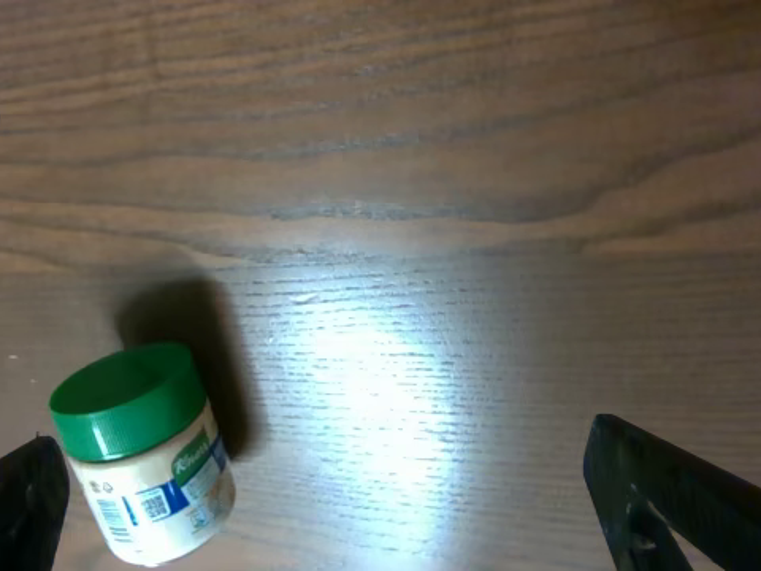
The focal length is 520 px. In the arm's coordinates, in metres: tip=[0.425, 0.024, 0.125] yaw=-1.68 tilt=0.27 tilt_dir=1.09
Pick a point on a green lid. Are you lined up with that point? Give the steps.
Green lid: at (129, 402)
Where the gripper would land: (392, 265)
Error right in the image ~ -0.097 m
Error up in the image ~ -0.049 m
Image right, in the arm's axes = (cos(yaw), sin(yaw)) = (cos(-1.68), sin(-1.68)) = (-0.109, -0.994)
Image up, in the arm's axes = (-sin(yaw), cos(yaw)) = (0.994, -0.109)
Move = error right * image right + error up * image up = -0.097 * (-0.109, -0.994) + (-0.049) * (0.994, -0.109) = (-0.038, 0.102) m
Goal = tip + move = (0.425, 0.024) + (-0.038, 0.102) = (0.387, 0.126) m
Length of the move = sqrt((-0.038)**2 + 0.102**2) = 0.109 m
Lined up (within 0.02 m)? 0.109 >= 0.02, so no
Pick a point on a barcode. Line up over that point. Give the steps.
Barcode: at (107, 506)
Where the gripper would land: (392, 265)
Error right in the image ~ -0.110 m
Error up in the image ~ -0.099 m
Image right, in the arm's axes = (cos(yaw), sin(yaw)) = (cos(-1.68), sin(-1.68)) = (-0.109, -0.994)
Image up, in the arm's axes = (-sin(yaw), cos(yaw)) = (0.994, -0.109)
Move = error right * image right + error up * image up = -0.110 * (-0.109, -0.994) + (-0.099) * (0.994, -0.109) = (-0.086, 0.120) m
Goal = tip + move = (0.425, 0.024) + (-0.086, 0.120) = (0.339, 0.144) m
Length of the move = sqrt((-0.086)**2 + 0.120**2) = 0.148 m
Lined up before moving (within 0.02 m)? 0.148 >= 0.02, so no
